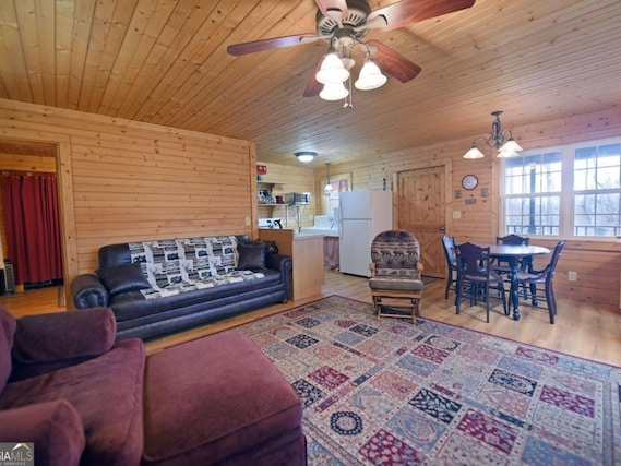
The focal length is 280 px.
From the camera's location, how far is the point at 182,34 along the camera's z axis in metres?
1.91

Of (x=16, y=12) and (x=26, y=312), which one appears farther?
(x=26, y=312)

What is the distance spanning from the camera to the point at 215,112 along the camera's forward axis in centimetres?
334

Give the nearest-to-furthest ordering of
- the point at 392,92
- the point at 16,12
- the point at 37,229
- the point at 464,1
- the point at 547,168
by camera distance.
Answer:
the point at 464,1
the point at 16,12
the point at 392,92
the point at 547,168
the point at 37,229

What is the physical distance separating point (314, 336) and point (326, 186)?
4668mm

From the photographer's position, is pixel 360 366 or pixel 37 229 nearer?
pixel 360 366

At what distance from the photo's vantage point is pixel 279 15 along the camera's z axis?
1761mm

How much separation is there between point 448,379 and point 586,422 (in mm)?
733

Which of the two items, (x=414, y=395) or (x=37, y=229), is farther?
(x=37, y=229)

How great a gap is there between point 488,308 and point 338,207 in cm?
326

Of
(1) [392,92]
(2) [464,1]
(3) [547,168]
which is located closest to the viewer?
(2) [464,1]

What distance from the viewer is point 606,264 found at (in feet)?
11.9

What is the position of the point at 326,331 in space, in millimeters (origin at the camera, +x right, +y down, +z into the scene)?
(171, 1016, 2946)

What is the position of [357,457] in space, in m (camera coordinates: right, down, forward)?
(0.24, 1.14, 1.44)

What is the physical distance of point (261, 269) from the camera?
12.7 feet

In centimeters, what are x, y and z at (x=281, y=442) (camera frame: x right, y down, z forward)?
(-12, 87, 118)

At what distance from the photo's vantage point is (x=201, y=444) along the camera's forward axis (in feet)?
3.33

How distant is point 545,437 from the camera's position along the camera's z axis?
60.2 inches

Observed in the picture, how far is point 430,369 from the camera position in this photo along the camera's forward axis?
219 centimetres

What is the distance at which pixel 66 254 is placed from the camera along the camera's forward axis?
3197mm

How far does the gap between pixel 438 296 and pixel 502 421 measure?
2.58 meters

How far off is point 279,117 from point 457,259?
2.75 meters

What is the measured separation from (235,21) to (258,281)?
259 centimetres
